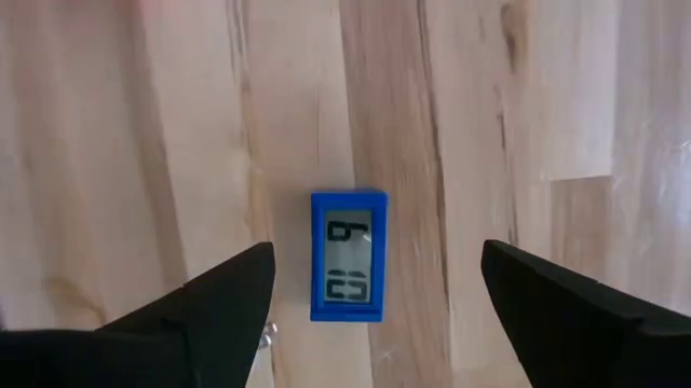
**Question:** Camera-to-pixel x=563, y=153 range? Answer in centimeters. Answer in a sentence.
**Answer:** The camera sees pixel x=563, y=153 at a depth of 17.8 cm.

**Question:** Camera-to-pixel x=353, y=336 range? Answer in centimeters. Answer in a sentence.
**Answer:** The depth of pixel x=353, y=336 is 18.9 cm.

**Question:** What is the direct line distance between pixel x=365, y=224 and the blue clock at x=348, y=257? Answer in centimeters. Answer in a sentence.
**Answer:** The Euclidean distance from pixel x=365, y=224 to the blue clock at x=348, y=257 measures 1.8 cm.

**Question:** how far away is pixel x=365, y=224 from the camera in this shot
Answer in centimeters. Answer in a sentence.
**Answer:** The camera is separated from pixel x=365, y=224 by 16.6 cm.

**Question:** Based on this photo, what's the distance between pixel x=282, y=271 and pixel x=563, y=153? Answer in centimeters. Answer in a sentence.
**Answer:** The distance from pixel x=282, y=271 to pixel x=563, y=153 is 15.6 cm.

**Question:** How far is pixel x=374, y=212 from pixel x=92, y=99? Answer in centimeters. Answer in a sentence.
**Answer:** The segment joining pixel x=374, y=212 and pixel x=92, y=99 has a length of 14.2 cm.

